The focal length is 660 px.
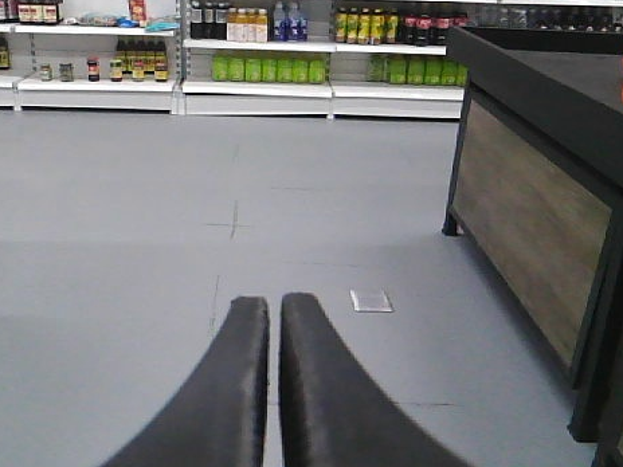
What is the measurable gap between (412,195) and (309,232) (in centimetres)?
64.4

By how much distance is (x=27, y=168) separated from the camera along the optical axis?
2.962 meters

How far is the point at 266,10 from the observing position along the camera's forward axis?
3.937 m

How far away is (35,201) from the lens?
8.591ft

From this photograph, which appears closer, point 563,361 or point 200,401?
point 200,401

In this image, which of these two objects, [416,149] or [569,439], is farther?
[416,149]

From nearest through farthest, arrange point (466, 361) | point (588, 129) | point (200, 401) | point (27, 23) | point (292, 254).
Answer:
point (200, 401) → point (588, 129) → point (466, 361) → point (292, 254) → point (27, 23)

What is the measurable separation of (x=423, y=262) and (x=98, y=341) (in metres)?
1.127

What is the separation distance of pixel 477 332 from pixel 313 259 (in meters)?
0.609

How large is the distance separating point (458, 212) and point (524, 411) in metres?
0.918

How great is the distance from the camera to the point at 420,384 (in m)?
1.729

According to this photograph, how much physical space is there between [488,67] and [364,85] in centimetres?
231.0

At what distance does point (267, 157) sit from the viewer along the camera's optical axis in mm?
3291

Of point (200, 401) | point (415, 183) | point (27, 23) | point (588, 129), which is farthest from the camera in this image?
point (27, 23)

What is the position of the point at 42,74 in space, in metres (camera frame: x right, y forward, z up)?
(-1.625, 3.886, 0.959)

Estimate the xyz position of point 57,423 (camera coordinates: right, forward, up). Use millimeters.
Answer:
(-570, 1507, -424)

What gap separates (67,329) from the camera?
6.024 feet

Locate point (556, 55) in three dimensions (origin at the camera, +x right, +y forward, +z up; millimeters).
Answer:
(814, 2251, 596)

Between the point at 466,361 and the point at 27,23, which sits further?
the point at 27,23

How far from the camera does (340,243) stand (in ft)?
8.041

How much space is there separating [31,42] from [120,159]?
4.775 ft

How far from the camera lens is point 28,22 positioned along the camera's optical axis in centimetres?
377.5

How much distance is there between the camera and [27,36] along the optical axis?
157.14 inches
